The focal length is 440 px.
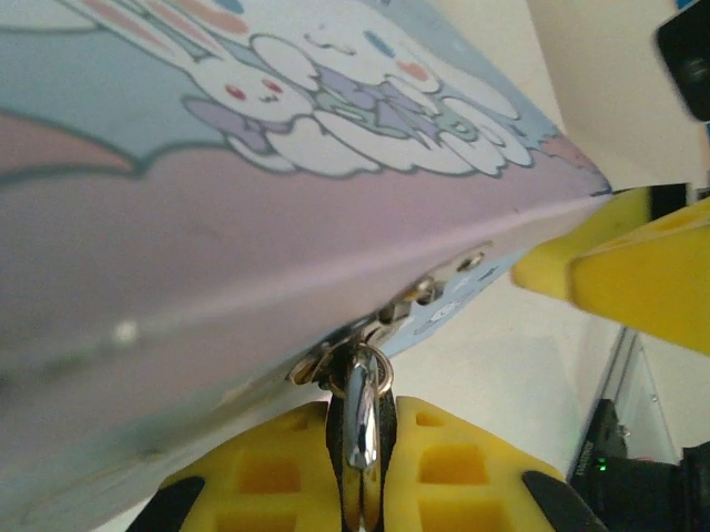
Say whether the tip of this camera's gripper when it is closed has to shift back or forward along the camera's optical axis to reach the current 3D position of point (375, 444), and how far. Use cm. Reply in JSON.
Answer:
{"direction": "back", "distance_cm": 3.3}

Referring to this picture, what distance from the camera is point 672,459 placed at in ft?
2.077

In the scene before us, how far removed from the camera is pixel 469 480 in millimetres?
70

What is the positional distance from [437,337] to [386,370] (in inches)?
7.73

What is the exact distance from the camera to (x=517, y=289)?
35.4 centimetres

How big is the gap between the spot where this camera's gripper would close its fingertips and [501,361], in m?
0.249

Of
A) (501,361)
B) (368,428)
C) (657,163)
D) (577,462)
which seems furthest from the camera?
(657,163)

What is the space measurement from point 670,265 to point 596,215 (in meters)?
0.075

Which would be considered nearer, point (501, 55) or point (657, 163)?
point (501, 55)

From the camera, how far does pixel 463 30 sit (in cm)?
36.5

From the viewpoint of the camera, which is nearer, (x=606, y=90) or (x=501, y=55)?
(x=501, y=55)

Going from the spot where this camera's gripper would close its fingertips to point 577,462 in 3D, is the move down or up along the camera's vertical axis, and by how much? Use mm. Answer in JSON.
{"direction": "down", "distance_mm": 142}

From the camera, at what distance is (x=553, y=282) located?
179 mm

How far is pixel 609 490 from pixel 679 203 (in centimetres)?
29.0

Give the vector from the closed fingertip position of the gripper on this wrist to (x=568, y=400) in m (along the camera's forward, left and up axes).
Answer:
(0.301, -0.192, -0.089)

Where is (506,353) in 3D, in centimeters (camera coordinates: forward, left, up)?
(32.3, -11.2, -6.5)

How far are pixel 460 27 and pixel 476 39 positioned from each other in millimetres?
26

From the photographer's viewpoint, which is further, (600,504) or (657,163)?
(657,163)

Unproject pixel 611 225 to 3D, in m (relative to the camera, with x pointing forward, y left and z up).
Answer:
(0.176, -0.104, 0.016)

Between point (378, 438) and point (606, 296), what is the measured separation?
0.292 feet

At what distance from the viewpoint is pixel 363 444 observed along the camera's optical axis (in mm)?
60

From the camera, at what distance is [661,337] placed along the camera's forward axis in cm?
11.0

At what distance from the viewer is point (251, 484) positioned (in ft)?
0.221

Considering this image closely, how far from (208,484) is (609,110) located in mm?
623

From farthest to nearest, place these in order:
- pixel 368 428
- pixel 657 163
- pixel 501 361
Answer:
pixel 657 163
pixel 501 361
pixel 368 428

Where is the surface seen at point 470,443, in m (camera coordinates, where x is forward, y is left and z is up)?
(0.072, -0.019, -0.030)

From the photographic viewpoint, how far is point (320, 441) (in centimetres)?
7.4
